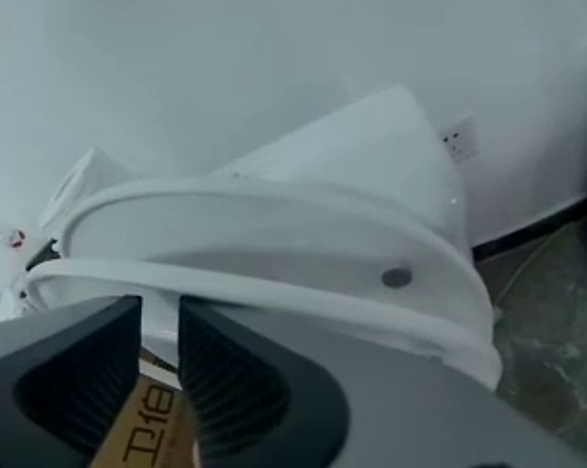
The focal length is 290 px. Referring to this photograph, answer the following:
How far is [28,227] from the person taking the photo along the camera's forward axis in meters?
0.635

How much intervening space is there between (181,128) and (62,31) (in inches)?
9.33

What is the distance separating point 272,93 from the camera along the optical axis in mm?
371

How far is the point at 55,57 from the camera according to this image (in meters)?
0.274

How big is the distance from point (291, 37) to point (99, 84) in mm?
291

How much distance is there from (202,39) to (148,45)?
7.6 centimetres

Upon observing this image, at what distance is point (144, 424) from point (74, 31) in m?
0.695

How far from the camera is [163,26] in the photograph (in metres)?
0.273

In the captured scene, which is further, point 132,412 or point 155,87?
point 132,412

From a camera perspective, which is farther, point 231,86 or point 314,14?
point 231,86

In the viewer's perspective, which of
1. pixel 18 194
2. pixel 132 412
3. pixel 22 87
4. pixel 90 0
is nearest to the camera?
pixel 90 0

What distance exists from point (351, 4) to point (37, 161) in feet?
2.146

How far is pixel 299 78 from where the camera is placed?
35.5 centimetres

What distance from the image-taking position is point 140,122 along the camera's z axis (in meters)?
0.396

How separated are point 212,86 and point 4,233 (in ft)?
2.676

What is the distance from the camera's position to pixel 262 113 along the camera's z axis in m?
0.397

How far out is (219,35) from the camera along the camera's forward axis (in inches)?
11.63

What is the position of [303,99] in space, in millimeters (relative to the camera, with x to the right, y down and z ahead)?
(22, -177, 383)

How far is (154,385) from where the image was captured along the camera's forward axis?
0.530 metres

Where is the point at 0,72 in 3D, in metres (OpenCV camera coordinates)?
(-0.475, -0.258, 0.269)

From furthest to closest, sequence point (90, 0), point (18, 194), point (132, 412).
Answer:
point (18, 194), point (132, 412), point (90, 0)

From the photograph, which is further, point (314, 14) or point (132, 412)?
point (132, 412)

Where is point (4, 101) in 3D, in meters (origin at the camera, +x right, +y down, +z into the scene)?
(-0.515, -0.226, 0.317)
